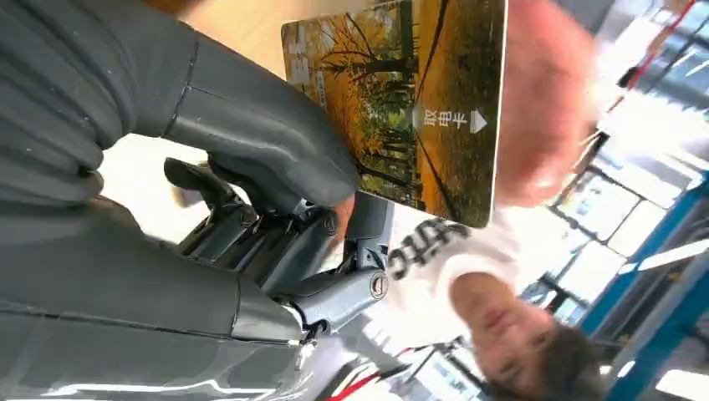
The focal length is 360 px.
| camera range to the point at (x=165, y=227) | 487 millimetres |
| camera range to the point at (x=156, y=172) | 427 millimetres |
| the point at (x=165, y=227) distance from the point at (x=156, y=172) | 95 millimetres |
